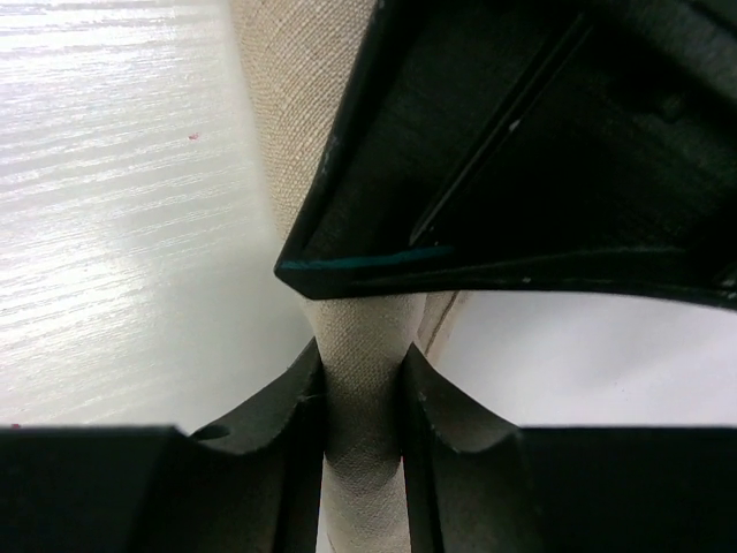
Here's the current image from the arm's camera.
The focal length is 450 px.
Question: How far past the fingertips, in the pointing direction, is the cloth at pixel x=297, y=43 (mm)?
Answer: 19 millimetres

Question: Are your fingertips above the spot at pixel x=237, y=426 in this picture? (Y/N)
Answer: Y

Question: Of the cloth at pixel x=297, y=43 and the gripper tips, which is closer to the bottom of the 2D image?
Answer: the gripper tips

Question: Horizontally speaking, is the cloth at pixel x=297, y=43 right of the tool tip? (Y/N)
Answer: N

